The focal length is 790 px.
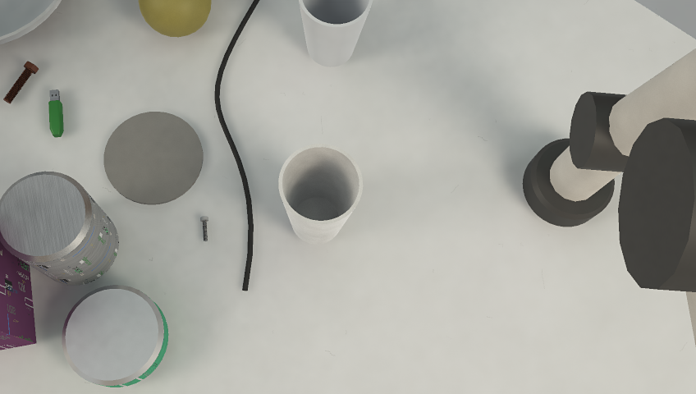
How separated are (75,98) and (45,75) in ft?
0.13

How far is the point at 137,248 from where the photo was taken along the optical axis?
0.72m

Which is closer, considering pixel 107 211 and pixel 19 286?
pixel 19 286

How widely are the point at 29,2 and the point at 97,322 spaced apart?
1.099 ft

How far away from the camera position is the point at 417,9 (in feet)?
2.67

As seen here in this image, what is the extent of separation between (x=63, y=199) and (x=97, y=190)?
0.12m

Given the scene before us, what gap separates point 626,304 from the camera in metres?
0.74

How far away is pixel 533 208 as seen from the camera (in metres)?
0.75

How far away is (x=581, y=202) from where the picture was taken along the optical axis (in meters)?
0.73

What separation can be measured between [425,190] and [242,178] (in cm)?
17.5

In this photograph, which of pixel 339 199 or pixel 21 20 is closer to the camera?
pixel 339 199

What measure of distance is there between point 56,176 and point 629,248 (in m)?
0.47

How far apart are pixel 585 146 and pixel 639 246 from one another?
342 millimetres

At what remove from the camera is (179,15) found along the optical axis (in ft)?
2.41

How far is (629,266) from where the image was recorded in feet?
0.97

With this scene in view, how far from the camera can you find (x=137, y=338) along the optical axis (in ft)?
2.19

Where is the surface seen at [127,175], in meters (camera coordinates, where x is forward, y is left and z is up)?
(0.738, 0.206, 0.020)

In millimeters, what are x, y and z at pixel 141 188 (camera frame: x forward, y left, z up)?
(736, 192, 8)

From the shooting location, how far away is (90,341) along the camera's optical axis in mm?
663

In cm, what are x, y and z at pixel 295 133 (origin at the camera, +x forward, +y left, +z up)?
(76.6, 5.1, 6.2)
